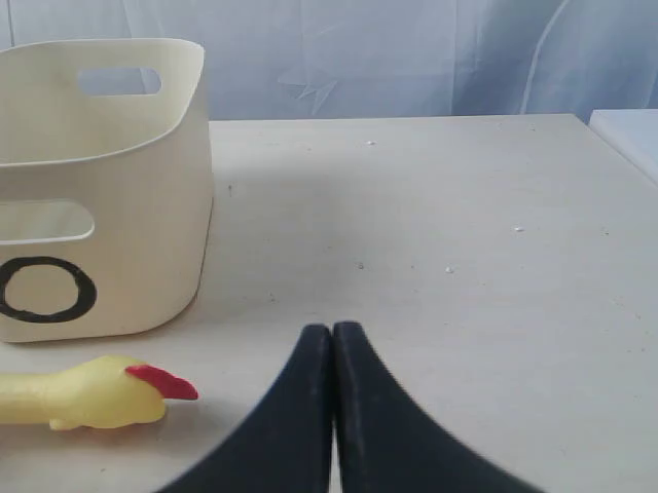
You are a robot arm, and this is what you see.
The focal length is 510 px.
Please tell me the depth of the rubber chicken @ (108,390) as seen from the camera. In centimeters, please. Return JSON.
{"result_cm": 27.6}

Need to align with the rubber chicken @ (108,390): what's my horizontal and vertical correction, in centimeters? Return JSON. Use signs: + is right and down.
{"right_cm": -11.8, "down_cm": 10.7}

